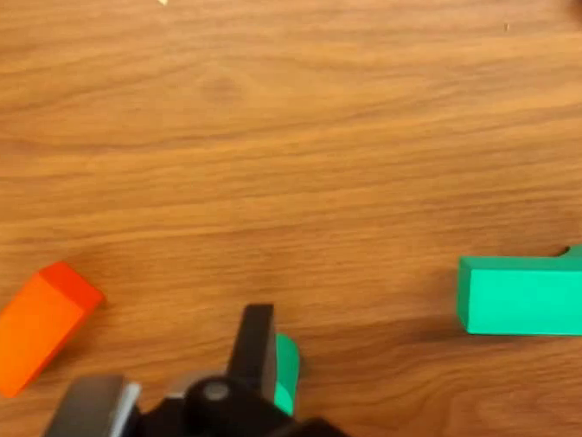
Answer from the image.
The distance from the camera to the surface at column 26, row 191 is thirty-five centimetres.
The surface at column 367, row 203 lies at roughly thirty-four centimetres from the camera.
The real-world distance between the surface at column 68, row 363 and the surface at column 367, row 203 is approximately nineteen centimetres.
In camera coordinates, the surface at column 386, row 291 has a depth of thirty-four centimetres.
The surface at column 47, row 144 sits thirty-four centimetres from the camera.
